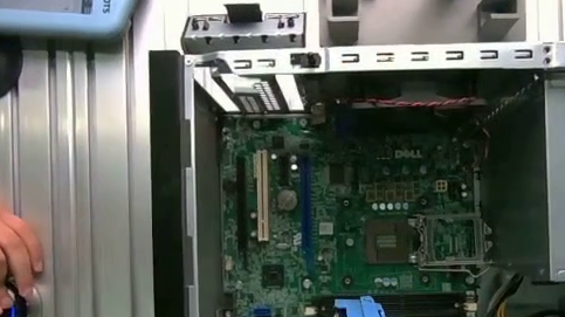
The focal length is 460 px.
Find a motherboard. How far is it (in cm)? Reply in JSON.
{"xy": [340, 207], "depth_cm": 44.6}
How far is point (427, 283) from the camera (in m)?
0.445
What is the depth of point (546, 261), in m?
0.309
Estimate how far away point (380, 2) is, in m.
0.459
